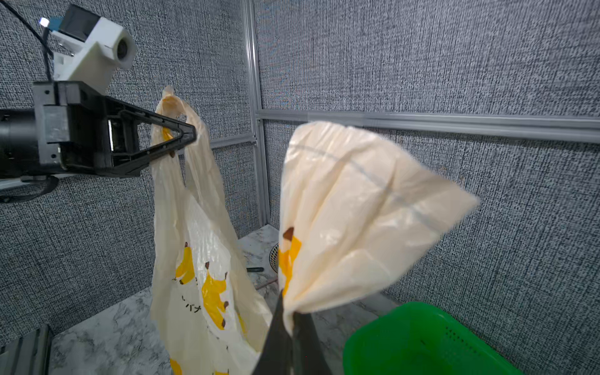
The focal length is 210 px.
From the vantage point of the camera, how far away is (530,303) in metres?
0.39

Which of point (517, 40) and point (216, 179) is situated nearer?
point (216, 179)

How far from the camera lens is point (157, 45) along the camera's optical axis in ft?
2.05

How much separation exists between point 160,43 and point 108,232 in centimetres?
55.5

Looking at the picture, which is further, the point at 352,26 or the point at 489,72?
the point at 352,26

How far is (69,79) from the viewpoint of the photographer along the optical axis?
0.616 feet

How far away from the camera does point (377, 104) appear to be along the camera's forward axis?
1.710ft

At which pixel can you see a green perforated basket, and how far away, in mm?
(422, 341), 482 mm

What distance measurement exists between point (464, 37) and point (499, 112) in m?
0.14

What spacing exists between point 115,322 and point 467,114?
37.89 inches

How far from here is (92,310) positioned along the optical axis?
641mm

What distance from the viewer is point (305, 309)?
0.07 metres

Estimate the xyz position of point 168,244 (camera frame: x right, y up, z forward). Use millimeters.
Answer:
(-138, -65, 233)

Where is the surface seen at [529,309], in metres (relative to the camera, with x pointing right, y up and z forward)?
(0.440, -0.219, 0.388)

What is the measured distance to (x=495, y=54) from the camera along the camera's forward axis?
349 mm

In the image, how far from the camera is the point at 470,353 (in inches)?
15.72

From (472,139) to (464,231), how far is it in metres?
0.18
